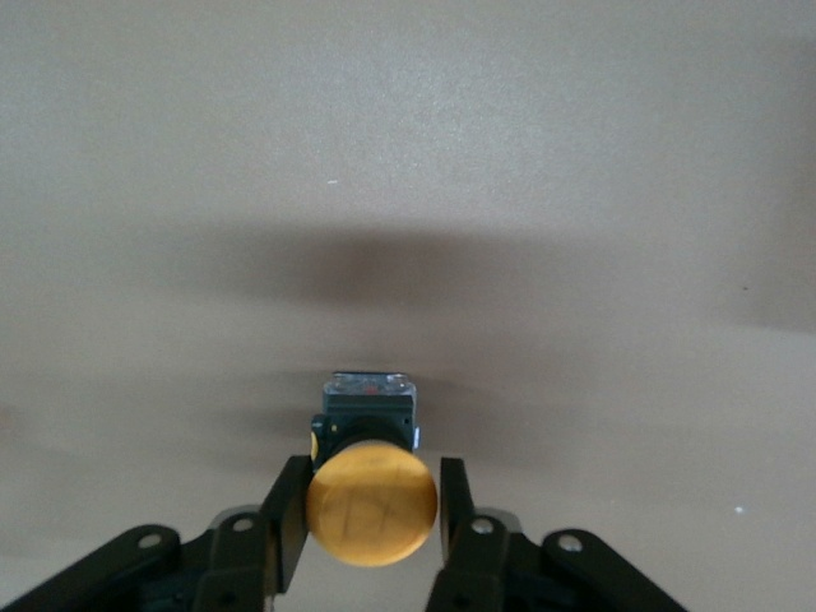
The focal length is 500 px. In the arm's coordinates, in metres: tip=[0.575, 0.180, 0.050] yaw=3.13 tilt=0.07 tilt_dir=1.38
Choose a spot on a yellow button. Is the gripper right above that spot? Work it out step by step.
Yellow button: at (371, 502)
Spot straight below the gripper: (378, 487)
Error right in the image ≈ 0.000 m
Error up in the image ≈ 0.014 m (measured parallel to the ground, though from here the point appears below the landing spot)
Image right, in the arm's axes = (cos(yaw), sin(yaw)) = (cos(3.13), sin(3.13)) = (-1.000, 0.012)
Image up, in the arm's axes = (-sin(yaw), cos(yaw)) = (-0.012, -1.000)
Move = error right × image right + error up × image up = 0.000 × (-1.000, 0.012) + 0.014 × (-0.012, -1.000) = (0.000, -0.014) m
Target = tip + move = (0.575, 0.180) + (0.000, -0.014) = (0.575, 0.166) m
Length of the move = √(0.000² + (-0.014)²) = 0.014 m
Lined up (within 0.02 m)? 0.014 < 0.02, so yes
